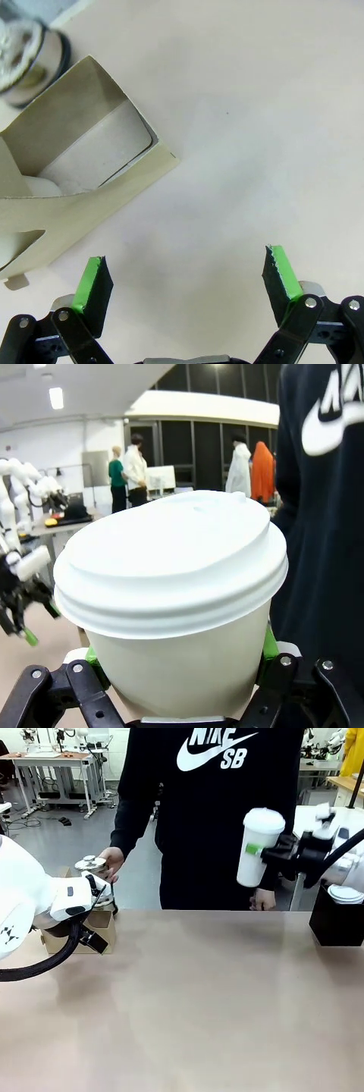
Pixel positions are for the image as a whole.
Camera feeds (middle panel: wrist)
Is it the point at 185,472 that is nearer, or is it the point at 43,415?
the point at 43,415

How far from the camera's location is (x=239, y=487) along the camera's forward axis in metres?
3.653

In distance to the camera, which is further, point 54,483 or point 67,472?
point 67,472

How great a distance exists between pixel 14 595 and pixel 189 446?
6.546m

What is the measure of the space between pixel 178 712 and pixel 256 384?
25.378 ft

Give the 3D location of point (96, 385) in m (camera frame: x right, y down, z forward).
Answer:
(-1.258, -2.427, 3.536)

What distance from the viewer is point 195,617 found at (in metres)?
0.069

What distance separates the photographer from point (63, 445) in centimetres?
546.9

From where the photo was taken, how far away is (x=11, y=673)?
481 mm

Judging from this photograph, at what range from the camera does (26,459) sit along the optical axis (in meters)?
5.207

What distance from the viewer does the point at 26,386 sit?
2.906 m

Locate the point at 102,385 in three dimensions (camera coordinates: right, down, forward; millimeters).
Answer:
(-1179, -2450, 3592)

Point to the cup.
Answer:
(171, 561)

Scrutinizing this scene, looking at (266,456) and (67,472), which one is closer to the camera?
(266,456)

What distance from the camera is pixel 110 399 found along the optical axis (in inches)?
176.25

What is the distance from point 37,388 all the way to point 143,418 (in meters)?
3.121

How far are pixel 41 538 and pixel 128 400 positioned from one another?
3.584 metres

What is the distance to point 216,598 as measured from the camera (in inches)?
2.70
